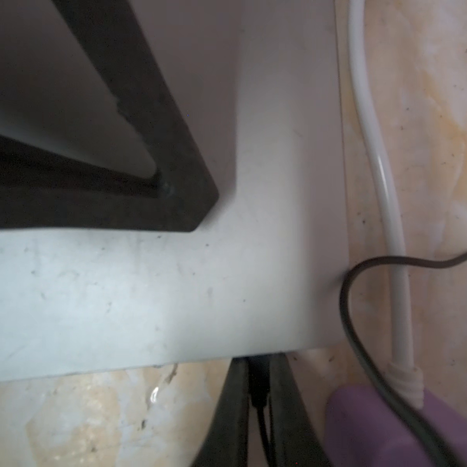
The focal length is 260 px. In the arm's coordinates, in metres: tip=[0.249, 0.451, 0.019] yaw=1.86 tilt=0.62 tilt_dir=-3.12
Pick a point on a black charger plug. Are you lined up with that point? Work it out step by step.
Black charger plug: at (258, 382)
Going straight down, the gripper lands at: (257, 378)
Offset right in the picture ≈ 0.000 m
Offset up in the picture ≈ 0.000 m
Picture right, in the arm's axes = (cos(yaw), sin(yaw)) = (cos(1.86), sin(1.86)) = (-0.285, 0.958)
Picture up, in the arm's axes = (-sin(yaw), cos(yaw)) = (-0.958, -0.285)
Move = offset right * picture right + offset up * picture up = 0.000 * (-0.285, 0.958) + 0.000 * (-0.958, -0.285) = (0.000, 0.000) m
New position = tip + move = (0.249, 0.451) + (0.000, 0.000) = (0.249, 0.451) m
Length of the move = sqrt(0.000^2 + 0.000^2) = 0.000 m
Lined up (within 0.02 m)? 0.000 < 0.02, so yes
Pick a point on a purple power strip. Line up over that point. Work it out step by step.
Purple power strip: at (371, 427)
Going straight down, the gripper lands at: (257, 378)
Offset right in the picture ≈ 0.032 m
Offset up in the picture ≈ -0.006 m
Picture right, in the arm's axes = (cos(yaw), sin(yaw)) = (cos(1.86), sin(1.86)) = (-0.285, 0.958)
Picture up, in the arm's axes = (-sin(yaw), cos(yaw)) = (-0.958, -0.285)
Move = offset right * picture right + offset up * picture up = 0.032 * (-0.285, 0.958) + (-0.006) * (-0.958, -0.285) = (-0.003, 0.032) m
New position = tip + move = (0.249, 0.451) + (-0.003, 0.032) = (0.246, 0.483) m
Length of the move = sqrt((-0.003)^2 + 0.032^2) = 0.032 m
Lined up before the move (within 0.02 m)? 0.032 >= 0.02, so no
